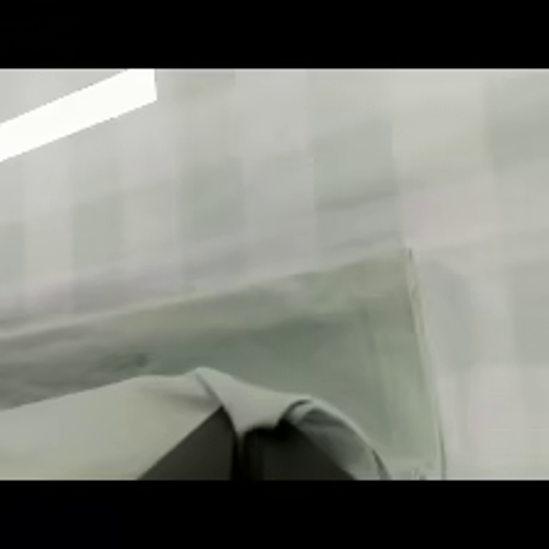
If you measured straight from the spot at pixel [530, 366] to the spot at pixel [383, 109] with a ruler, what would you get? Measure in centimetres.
13.0 centimetres
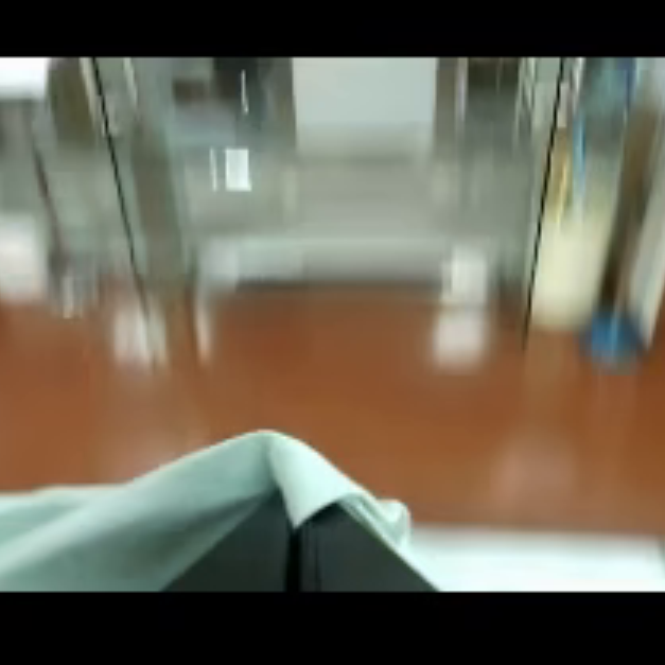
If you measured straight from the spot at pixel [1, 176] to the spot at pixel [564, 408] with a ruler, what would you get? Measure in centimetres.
97.8 centimetres
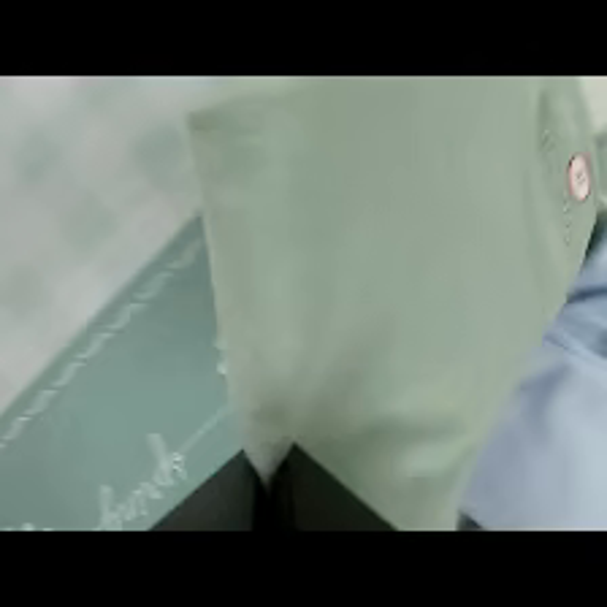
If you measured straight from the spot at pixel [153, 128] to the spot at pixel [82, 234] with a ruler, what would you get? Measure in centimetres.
10.1 centimetres
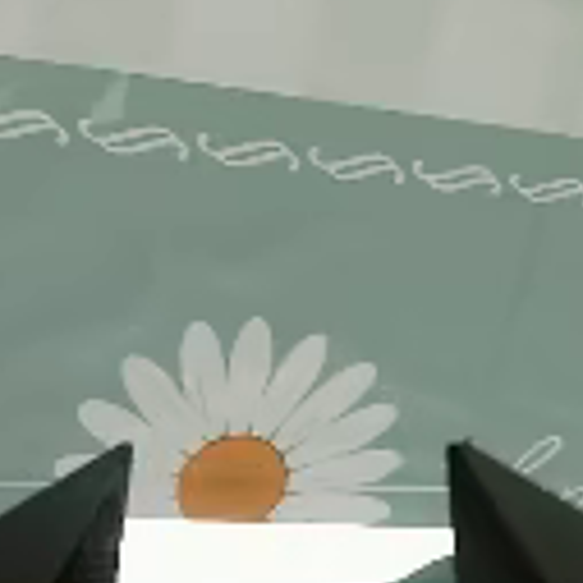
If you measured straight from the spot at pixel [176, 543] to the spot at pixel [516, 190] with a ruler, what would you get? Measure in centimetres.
16.8 centimetres
